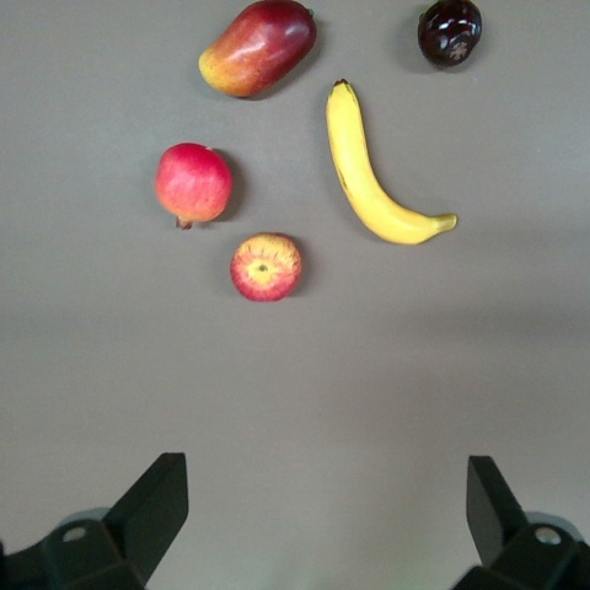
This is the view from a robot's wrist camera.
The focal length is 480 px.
Question: I'm curious how wide the apple at pixel (x=267, y=261) is. A rough figure will do.
Answer: I'd estimate 73mm.

Question: Width of the red fruit at pixel (x=193, y=175) please. A rough figure will do.
Answer: The red fruit at pixel (x=193, y=175): about 75mm.

Question: What depth would a depth sensor at the camera report for the red fruit at pixel (x=193, y=175)? A rough figure will do.
Answer: About 460mm.

